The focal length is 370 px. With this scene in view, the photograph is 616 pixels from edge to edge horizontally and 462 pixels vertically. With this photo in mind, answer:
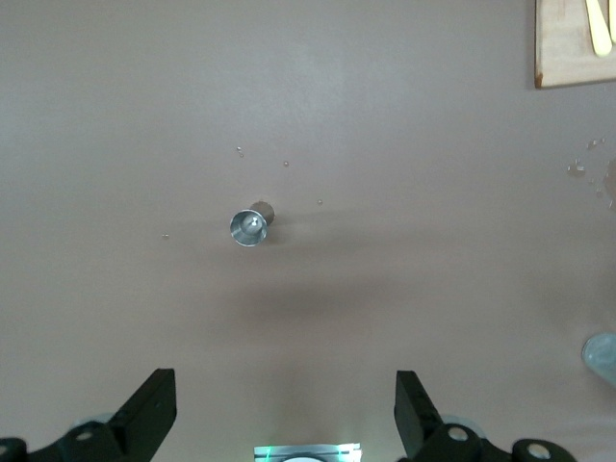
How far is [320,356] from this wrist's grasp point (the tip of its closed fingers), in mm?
503

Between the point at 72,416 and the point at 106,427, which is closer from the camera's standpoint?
the point at 106,427

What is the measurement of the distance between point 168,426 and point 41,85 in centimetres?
61.4

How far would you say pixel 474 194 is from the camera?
58.3cm

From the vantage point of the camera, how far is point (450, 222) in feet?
1.945

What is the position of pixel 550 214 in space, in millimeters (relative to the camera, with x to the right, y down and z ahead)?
(379, -34, 588)

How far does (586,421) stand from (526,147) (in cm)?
50.7

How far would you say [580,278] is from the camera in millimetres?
610

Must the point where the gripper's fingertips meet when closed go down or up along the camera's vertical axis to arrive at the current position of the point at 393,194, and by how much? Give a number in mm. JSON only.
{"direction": "up", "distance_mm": 126}

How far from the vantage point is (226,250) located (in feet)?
1.989

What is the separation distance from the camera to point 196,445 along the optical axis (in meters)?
0.685

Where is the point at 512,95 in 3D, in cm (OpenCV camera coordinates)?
(29.9, -20.8, 55.1)

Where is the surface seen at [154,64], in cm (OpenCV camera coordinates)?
(-23.2, -25.3, 54.6)

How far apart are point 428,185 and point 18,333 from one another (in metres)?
0.736

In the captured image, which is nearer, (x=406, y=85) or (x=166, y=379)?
(x=166, y=379)

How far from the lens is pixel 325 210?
23.26 inches

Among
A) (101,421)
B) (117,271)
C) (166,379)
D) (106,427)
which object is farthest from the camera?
(101,421)

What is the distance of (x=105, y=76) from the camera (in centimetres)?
55.0

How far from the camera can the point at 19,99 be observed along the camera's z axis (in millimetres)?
558

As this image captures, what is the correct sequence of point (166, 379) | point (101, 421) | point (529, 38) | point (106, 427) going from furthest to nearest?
point (101, 421)
point (529, 38)
point (166, 379)
point (106, 427)

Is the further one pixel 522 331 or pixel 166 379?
pixel 522 331

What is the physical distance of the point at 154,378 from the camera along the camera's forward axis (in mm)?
152

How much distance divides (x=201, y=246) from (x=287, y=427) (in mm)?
365

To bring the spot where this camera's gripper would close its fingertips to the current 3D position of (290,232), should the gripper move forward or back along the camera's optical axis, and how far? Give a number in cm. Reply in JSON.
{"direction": "forward", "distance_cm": 43.5}

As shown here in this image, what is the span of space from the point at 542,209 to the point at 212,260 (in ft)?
1.757

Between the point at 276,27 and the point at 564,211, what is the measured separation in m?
0.525

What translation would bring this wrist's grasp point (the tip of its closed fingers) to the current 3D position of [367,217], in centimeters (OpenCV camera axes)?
(9.8, -9.1, 42.8)
